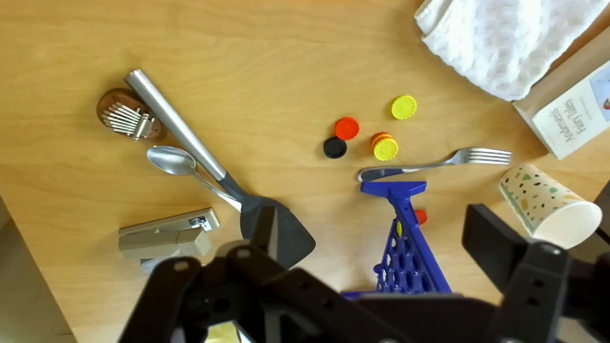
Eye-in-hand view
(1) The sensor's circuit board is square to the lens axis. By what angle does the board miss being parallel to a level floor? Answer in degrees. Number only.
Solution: 35
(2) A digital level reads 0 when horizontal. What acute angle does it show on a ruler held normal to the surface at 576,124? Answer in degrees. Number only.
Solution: 84
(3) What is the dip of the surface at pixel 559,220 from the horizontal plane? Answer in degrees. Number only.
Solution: 7
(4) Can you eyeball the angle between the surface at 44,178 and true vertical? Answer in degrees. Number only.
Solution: 90
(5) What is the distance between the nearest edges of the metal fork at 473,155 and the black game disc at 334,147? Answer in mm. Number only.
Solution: 49
